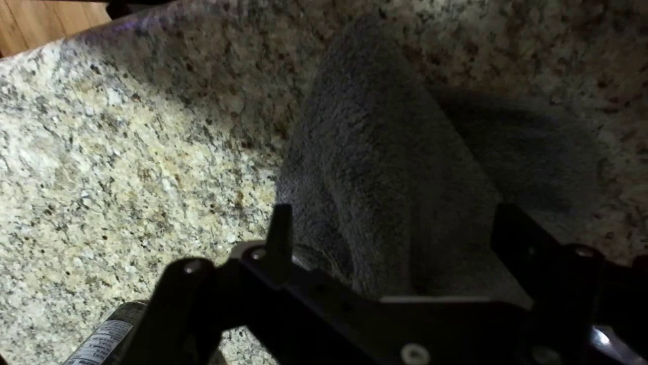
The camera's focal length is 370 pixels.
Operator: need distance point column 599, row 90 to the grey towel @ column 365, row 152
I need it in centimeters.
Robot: 17.8 cm.
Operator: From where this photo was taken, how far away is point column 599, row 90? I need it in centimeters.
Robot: 24.9 cm.
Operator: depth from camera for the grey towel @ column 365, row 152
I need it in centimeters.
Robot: 19.1 cm.
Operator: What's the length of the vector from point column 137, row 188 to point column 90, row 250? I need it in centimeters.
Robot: 10.1 cm.
